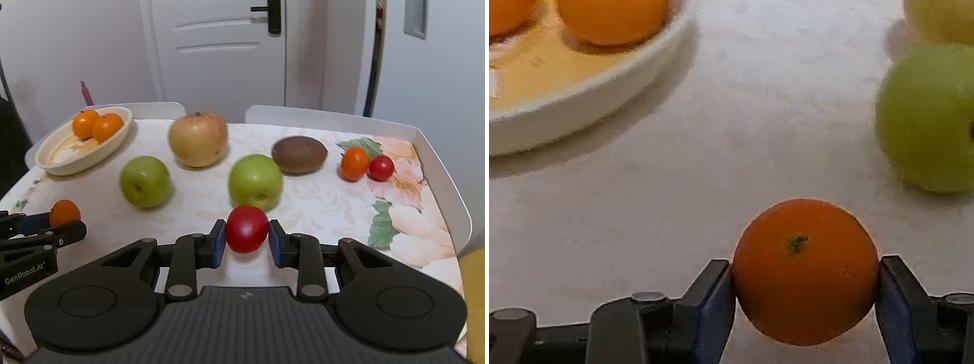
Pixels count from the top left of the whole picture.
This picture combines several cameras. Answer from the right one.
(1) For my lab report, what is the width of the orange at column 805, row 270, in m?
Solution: 0.034
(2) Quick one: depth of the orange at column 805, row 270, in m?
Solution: 0.135
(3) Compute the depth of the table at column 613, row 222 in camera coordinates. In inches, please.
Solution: 8.6
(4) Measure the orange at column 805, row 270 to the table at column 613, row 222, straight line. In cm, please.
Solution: 11.0
